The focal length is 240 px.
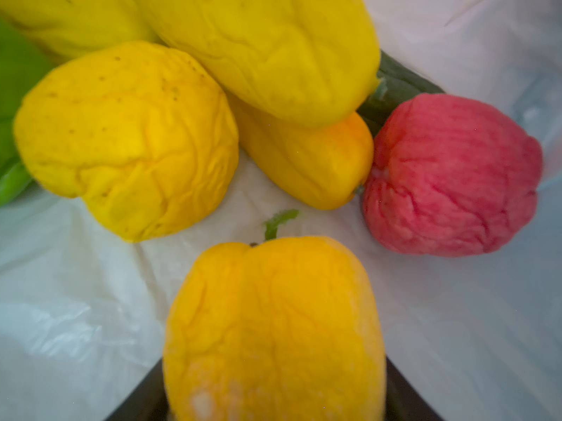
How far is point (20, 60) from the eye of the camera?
85mm

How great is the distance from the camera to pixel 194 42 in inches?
3.25

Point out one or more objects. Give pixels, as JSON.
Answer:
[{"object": "wrinkled yellow-orange fruit", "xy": [273, 320]}]

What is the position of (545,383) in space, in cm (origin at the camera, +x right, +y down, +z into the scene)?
(13.2, 8.1, 12.5)

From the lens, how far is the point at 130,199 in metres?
0.071

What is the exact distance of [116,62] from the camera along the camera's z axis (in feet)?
0.230

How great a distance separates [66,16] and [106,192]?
9.5 centimetres

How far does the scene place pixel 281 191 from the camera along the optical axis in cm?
13.8

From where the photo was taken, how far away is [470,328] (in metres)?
0.128

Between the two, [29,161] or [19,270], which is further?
[19,270]

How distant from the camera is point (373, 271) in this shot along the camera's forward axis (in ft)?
0.428

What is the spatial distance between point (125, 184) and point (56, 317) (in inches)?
2.78

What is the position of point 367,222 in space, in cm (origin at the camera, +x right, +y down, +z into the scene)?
(4.6, 0.6, 12.6)

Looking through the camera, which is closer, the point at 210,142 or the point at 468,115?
the point at 210,142

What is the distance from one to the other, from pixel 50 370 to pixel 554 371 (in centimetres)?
23.2

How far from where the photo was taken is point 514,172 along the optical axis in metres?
0.097

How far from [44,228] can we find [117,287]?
44 millimetres
